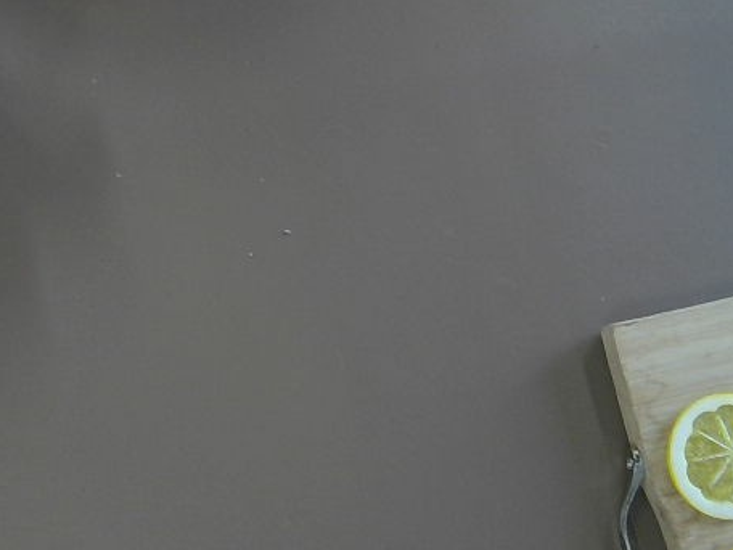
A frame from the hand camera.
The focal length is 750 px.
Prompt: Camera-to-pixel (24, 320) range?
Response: The depth is 36.5 cm.

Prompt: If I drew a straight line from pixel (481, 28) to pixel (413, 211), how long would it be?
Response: Looks like 10.9 cm.

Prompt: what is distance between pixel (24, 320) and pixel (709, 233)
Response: About 35.2 cm, straight-line.

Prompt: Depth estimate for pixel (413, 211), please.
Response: Its depth is about 38.8 cm.

